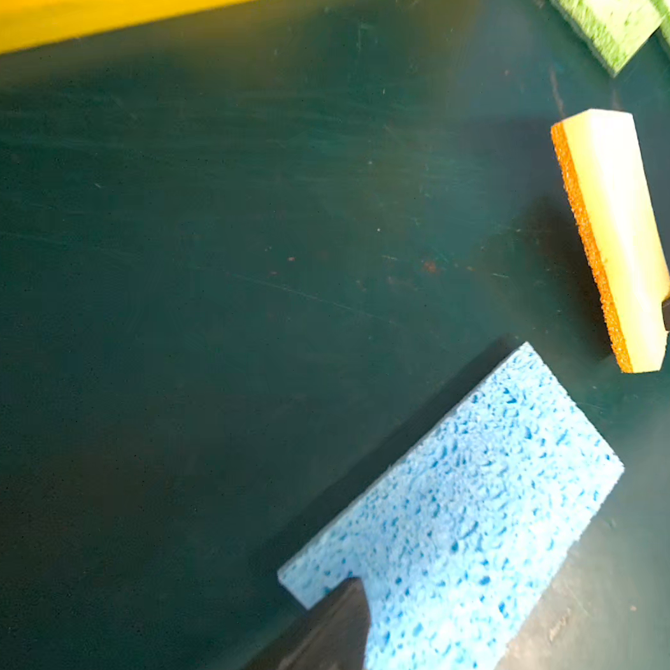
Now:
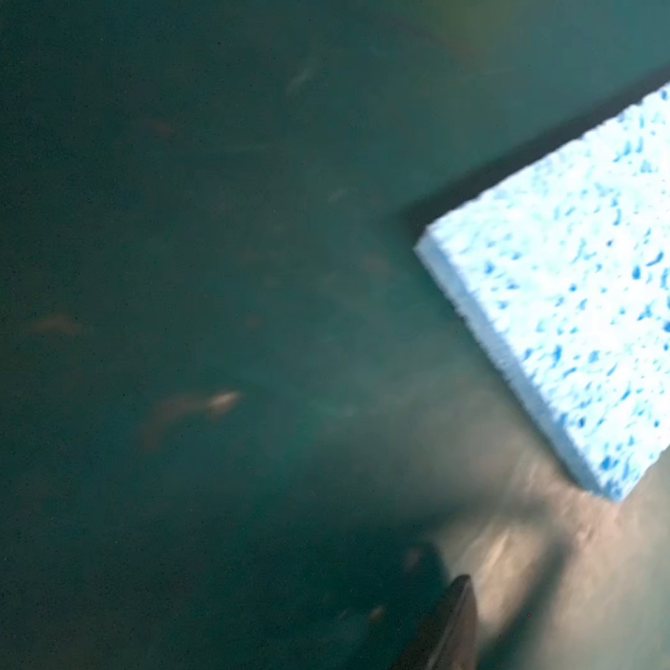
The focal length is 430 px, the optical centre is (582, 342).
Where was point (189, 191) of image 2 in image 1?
[98, 586]
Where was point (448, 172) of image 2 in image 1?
[304, 499]
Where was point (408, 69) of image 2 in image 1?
[272, 430]
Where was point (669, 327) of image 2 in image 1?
[485, 580]
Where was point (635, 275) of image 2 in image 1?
[453, 550]
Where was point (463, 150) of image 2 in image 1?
[317, 477]
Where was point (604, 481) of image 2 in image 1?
out of view
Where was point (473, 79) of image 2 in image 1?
[326, 418]
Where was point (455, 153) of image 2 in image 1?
[310, 481]
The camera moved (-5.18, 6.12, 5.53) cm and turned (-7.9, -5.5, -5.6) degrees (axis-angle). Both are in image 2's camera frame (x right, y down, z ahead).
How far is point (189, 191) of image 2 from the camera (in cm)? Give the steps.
Match in image 1: (98, 586)
Lens distortion: small, but non-square pixels can throw off triangulation
Depth by eye: about 8.5 cm
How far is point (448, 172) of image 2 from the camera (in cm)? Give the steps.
Match in image 1: (304, 499)
Lens distortion: small, but non-square pixels can throw off triangulation
Depth by eye: about 11.0 cm
